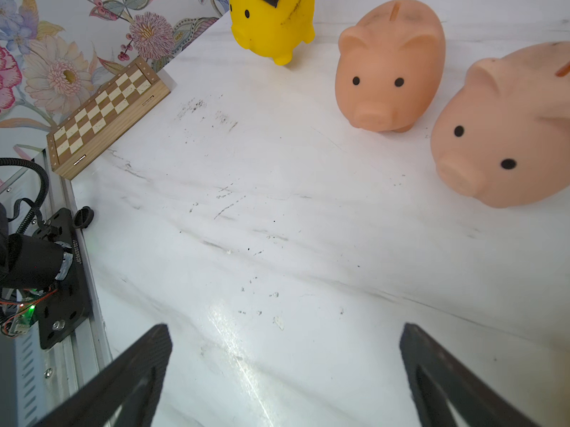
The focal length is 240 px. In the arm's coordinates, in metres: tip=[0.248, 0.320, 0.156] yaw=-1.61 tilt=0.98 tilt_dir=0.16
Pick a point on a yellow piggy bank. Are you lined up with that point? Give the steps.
Yellow piggy bank: pixel (270, 24)
Spot straight below the gripper: (328, 341)
Error right in the image ~ -0.032 m
Error up in the image ~ 0.311 m
Image right, in the arm's axes = (cos(yaw), sin(yaw)) = (cos(-1.61), sin(-1.61)) = (-0.039, -0.999)
Image up, in the arm's axes = (-sin(yaw), cos(yaw)) = (0.999, -0.039)
Move = error right * image right + error up * image up = -0.032 * (-0.039, -0.999) + 0.311 * (0.999, -0.039) = (0.312, 0.020) m
Goal = tip + move = (0.248, 0.320) + (0.312, 0.020) = (0.560, 0.340) m
Distance to move = sqrt(0.312**2 + 0.020**2) = 0.313 m
Lined up (within 0.02 m)? 0.313 >= 0.02, so no
